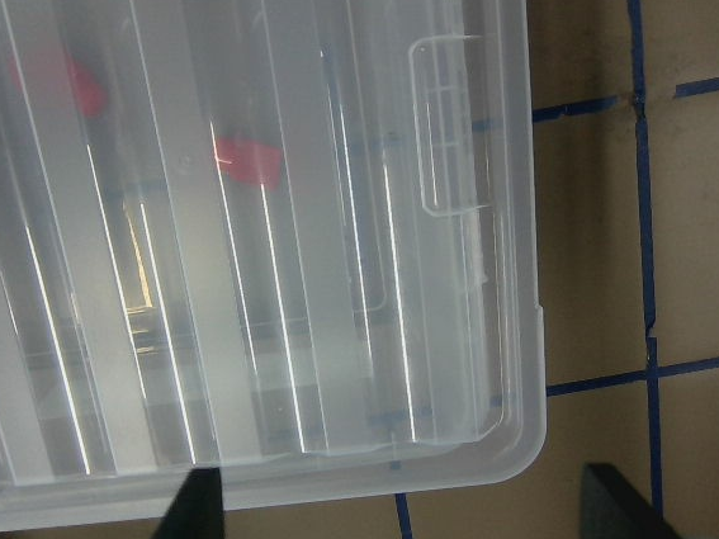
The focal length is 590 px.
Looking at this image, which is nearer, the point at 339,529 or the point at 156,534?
the point at 156,534

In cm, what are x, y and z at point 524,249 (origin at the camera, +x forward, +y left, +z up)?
(31.3, -8.8, 1.1)

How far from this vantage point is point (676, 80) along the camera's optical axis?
0.460 m

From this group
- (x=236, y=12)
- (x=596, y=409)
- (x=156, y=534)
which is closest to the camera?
(x=156, y=534)

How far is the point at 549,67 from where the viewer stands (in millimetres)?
456

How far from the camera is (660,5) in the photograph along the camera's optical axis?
446 mm

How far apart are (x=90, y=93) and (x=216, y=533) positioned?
11.65 inches

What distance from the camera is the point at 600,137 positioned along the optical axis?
1.543 feet

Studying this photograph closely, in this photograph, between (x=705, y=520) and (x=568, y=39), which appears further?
(x=705, y=520)

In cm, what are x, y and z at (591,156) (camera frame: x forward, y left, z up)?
(47.4, -18.8, 9.2)

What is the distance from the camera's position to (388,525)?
56.1 cm

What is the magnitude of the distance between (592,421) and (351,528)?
24.6 cm

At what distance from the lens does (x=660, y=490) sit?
0.557m

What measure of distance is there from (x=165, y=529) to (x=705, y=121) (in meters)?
0.504

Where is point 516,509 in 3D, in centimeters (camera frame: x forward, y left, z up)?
(55.8, -14.9, -22.7)

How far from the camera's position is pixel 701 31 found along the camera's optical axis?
17.77 inches

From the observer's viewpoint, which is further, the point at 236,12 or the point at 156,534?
the point at 236,12

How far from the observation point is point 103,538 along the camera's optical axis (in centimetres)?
54.6

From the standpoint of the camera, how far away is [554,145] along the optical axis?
47.1 centimetres

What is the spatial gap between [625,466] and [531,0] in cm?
41.9

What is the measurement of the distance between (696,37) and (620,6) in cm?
6.6

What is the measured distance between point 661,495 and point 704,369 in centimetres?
13.1

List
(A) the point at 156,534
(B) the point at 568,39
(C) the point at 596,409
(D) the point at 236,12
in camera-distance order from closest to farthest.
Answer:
(A) the point at 156,534 < (D) the point at 236,12 < (B) the point at 568,39 < (C) the point at 596,409
